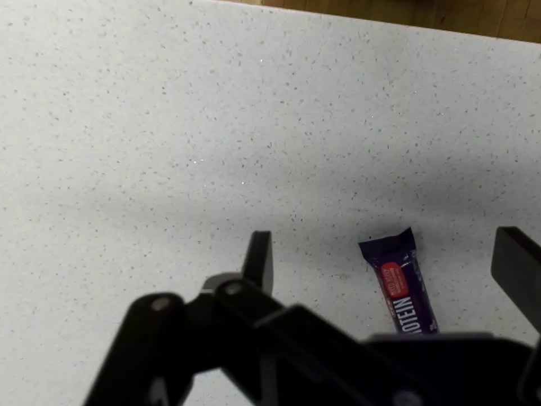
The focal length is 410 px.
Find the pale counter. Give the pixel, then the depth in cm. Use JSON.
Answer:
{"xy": [110, 141], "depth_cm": 37.8}

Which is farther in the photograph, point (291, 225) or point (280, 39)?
point (291, 225)

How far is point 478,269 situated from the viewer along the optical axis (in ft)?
1.22

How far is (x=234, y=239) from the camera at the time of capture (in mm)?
394

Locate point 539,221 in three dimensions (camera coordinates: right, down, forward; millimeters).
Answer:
(240, 17, 350)

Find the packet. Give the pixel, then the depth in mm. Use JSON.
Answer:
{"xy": [402, 281], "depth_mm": 370}

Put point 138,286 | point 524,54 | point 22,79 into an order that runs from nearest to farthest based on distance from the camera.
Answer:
point 524,54 < point 22,79 < point 138,286

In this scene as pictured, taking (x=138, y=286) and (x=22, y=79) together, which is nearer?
(x=22, y=79)

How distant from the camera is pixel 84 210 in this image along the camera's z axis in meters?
0.40

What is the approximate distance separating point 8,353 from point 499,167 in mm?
534

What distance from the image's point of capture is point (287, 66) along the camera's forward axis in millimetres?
337

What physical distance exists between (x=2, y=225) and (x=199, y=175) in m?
0.20

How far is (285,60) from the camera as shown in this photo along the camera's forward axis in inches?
13.23

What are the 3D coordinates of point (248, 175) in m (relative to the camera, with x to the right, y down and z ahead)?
(-0.019, -0.025, 0.372)

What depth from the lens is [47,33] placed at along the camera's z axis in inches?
13.97

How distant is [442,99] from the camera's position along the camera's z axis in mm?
329

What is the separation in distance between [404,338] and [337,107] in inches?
10.67

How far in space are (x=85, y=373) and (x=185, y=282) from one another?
6.61 inches

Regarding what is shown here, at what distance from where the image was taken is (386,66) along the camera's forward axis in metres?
0.33
